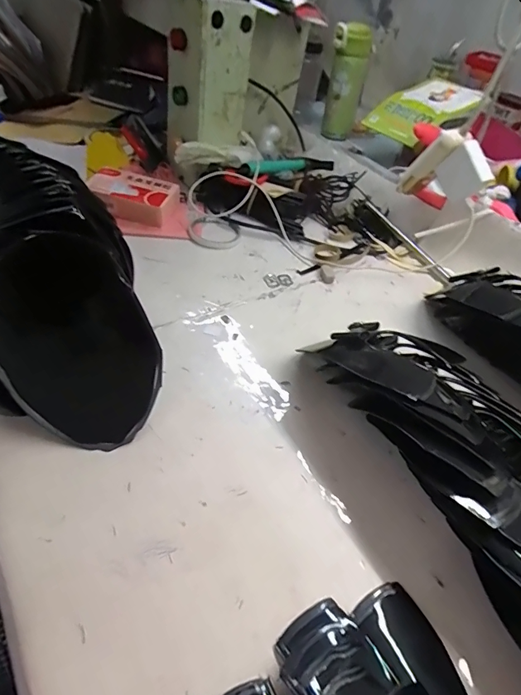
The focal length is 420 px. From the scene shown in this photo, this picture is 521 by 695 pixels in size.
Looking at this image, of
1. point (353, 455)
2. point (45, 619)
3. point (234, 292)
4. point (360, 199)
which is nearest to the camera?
point (45, 619)

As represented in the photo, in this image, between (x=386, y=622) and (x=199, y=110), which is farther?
(x=199, y=110)

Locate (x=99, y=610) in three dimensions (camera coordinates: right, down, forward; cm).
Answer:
(-12.2, 19.9, 31.5)

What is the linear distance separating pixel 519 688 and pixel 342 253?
551 millimetres

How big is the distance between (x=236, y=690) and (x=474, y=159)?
67.9 centimetres

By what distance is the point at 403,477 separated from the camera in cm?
42.2

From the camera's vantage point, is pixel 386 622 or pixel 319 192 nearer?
pixel 386 622

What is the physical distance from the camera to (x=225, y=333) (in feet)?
1.764

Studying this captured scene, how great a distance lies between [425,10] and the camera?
1587mm

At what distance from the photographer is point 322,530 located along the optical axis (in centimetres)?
37.9

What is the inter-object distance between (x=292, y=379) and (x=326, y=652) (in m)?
0.269

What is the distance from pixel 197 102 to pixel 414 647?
2.456ft

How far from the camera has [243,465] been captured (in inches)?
16.32

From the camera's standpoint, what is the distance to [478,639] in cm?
32.8

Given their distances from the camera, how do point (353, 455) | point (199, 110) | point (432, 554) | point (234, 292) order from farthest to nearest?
1. point (199, 110)
2. point (234, 292)
3. point (353, 455)
4. point (432, 554)

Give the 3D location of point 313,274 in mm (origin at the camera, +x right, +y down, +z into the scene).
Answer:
(81, -113, 644)

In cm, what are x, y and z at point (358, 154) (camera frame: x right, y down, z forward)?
(20.8, -40.6, 88.0)

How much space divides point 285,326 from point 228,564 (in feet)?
0.988

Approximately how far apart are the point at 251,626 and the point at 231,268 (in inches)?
17.91

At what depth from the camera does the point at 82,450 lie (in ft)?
1.322

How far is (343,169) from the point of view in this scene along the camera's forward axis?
811 millimetres

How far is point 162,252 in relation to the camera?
649mm

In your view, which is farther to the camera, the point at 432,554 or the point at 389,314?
the point at 389,314
